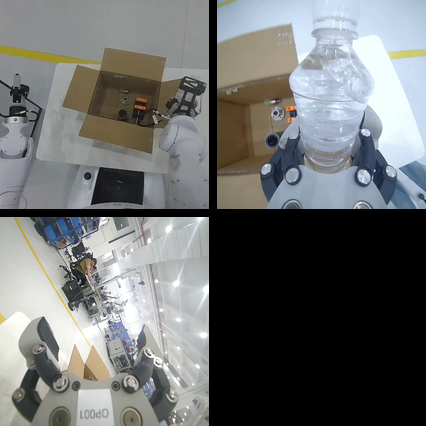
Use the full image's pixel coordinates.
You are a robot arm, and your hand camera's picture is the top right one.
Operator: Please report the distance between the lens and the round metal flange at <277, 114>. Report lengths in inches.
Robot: Roughly 15.6 inches from the viewpoint.
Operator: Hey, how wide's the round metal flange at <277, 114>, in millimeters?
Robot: roughly 55 millimeters
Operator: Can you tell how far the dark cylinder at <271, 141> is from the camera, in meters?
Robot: The dark cylinder at <271, 141> sits about 0.353 meters away.
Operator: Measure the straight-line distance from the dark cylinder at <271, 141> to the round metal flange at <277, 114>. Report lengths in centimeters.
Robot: They're about 10.4 centimeters apart.
